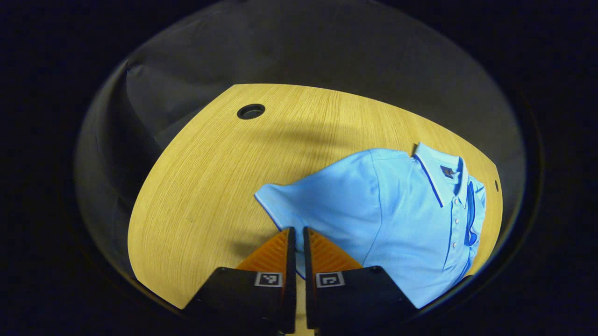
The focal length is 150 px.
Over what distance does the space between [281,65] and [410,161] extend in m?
0.31

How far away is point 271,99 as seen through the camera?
0.26 meters

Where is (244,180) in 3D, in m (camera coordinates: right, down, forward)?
(-0.066, 0.012, 0.173)

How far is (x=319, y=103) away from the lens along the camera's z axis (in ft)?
0.82

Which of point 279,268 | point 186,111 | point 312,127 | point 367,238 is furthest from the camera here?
point 186,111

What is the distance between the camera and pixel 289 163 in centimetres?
18.5

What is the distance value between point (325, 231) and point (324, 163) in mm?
93

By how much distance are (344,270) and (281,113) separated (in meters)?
0.26

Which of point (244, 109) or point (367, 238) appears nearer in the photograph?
point (367, 238)

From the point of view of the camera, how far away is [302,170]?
0.588 feet

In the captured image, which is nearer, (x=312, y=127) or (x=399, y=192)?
(x=399, y=192)

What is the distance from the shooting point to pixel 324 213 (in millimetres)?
149

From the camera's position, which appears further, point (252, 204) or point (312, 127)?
point (312, 127)

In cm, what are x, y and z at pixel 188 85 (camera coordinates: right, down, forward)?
(-29.8, -26.7, 25.6)

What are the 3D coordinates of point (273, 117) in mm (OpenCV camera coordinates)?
(-42, -103, 232)

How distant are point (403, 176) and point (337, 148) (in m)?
0.10

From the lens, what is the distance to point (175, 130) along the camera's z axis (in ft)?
1.01

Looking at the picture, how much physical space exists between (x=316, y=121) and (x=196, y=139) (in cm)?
21.0

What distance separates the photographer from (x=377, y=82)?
0.22m

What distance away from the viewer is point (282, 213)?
148 millimetres

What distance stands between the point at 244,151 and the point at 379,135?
21.0cm

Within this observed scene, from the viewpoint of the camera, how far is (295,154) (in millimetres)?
192

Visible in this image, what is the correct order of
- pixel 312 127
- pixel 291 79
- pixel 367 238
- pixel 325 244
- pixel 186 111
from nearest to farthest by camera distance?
1. pixel 325 244
2. pixel 367 238
3. pixel 312 127
4. pixel 291 79
5. pixel 186 111
